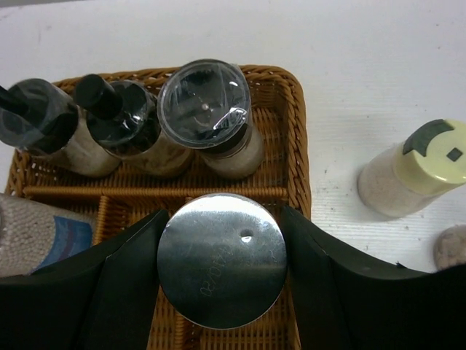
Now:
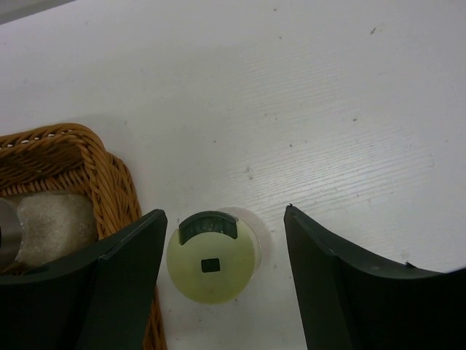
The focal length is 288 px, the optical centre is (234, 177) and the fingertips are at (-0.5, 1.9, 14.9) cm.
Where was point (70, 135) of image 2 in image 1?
[277, 75]
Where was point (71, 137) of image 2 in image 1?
[277, 76]
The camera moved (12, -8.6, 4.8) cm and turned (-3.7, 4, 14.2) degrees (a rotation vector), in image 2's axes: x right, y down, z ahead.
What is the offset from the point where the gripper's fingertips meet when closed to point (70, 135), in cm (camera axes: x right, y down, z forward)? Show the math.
In image 1: (277, 75)
Lens distortion: small
Without the rotation = (277, 75) rotated by (3.7, -4, -14.2) degrees = (229, 49)
Shift in x = 229 - 70 = 159 px
Pixels from centre = 229 - 234 = -5 px
Depth = (focal length * move right - pixels from centre * move ahead) / shift = (288 * 12 - (-5) * 4.8) / 159 = (3456 - (-24)) / 159 = 3480 / 159 = 21.9 cm
Right of the camera = (x - centre x) * depth / focal length = (70 - 234) * 21.9 / 288 = -12.5 cm
Down from the camera = (y - centre y) * depth / focal length = (135 - 177) * 21.9 / 288 = -3.2 cm
Offset = (right, down, depth) - fingertips = (-12.5, -3.2, 21.9) - (-0.5, 1.9, 14.9) = (-12.0, -5.1, 7.0) cm
Between the fingers? no
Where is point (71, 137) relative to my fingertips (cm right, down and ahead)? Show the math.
In image 1: (277, 76)
Lens distortion: small
Without the rotation = (277, 76) rotated by (3.7, -4, -14.2) degrees = (229, 50)
Shift in x = 229 - 71 = 158 px
Pixels from centre = 229 - 234 = -5 px
Depth = (focal length * move right - pixels from centre * move ahead) / shift = (288 * 12 - (-5) * 4.8) / 158 = (3456 - (-24)) / 158 = 3480 / 158 = 22.0 cm
Right of the camera: about -12.6 cm
Down from the camera: about -3.1 cm
Offset = (right, down, depth) - fingertips = (-12.6, -3.1, 22.0) - (-0.5, 1.9, 14.9) = (-12.1, -5.0, 7.1) cm
Between the fingers? no
